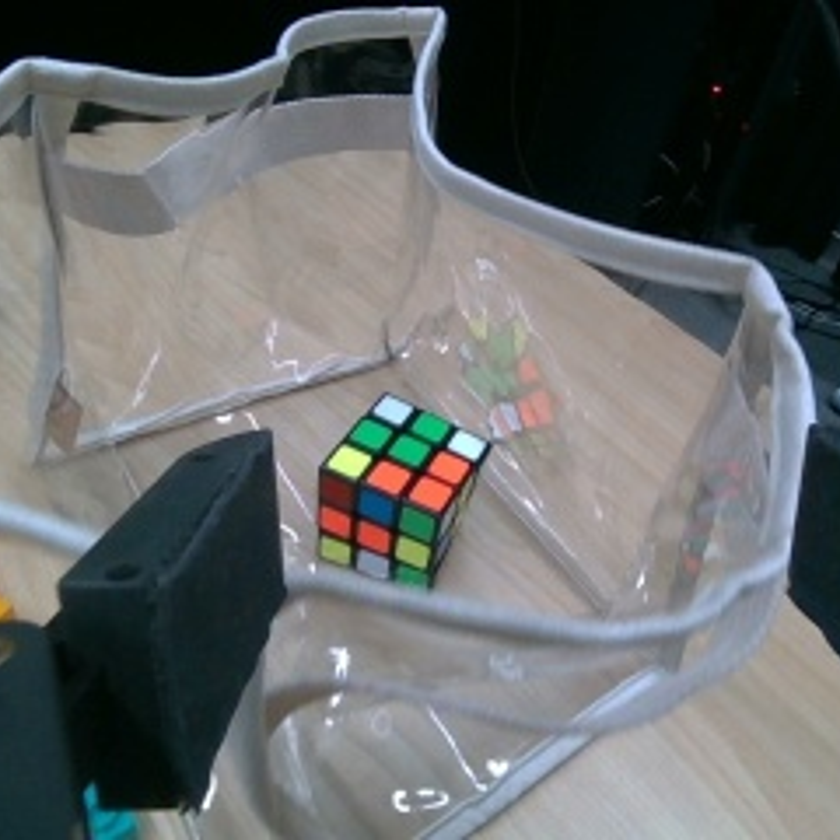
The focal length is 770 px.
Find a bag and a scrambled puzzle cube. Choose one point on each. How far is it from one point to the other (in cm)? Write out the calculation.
Bag: at (103, 187), depth ≈ 23.5 cm
Scrambled puzzle cube: at (397, 474), depth ≈ 31.5 cm
Offset in the image plane ≈ 12.6 cm
Depth offset = 31.5 − 23.5 = 8.0 cm
Straight-line distance = √(offset in the image plane² + depth offset²) = √(12.6² + 8.0²) = 14.9 cm
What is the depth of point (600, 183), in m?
1.80
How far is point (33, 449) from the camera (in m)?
0.35
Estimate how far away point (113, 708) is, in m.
0.07
